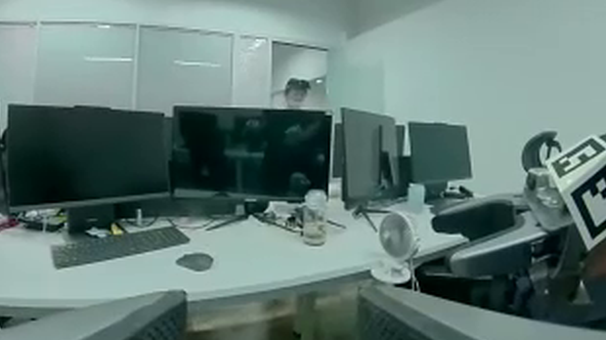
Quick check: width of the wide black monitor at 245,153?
Around 34.4 cm
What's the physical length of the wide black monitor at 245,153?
Around 61.2 cm
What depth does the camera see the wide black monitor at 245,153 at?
Around 112.6 cm
